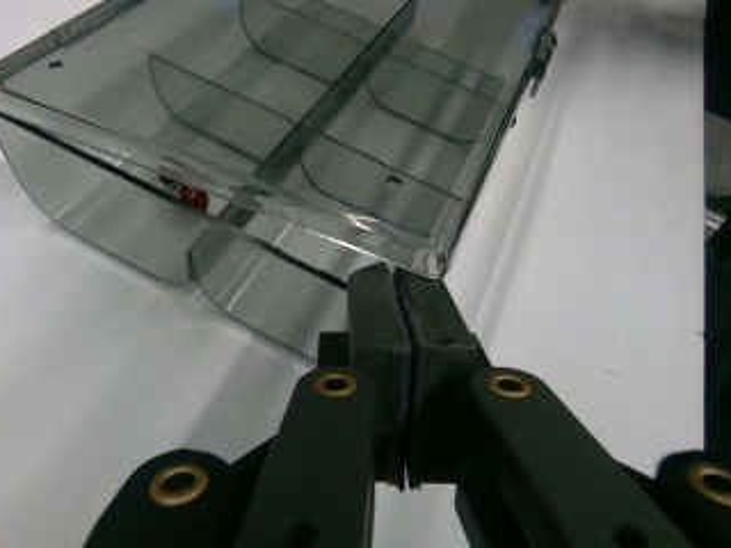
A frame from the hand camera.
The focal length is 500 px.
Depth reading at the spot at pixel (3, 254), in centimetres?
15 cm
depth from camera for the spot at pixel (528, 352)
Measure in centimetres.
17 cm
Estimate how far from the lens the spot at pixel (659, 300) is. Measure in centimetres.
19 cm
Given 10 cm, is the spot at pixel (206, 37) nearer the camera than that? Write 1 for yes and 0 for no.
0
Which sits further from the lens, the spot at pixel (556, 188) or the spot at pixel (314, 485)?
the spot at pixel (556, 188)
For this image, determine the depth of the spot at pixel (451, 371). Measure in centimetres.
8 cm
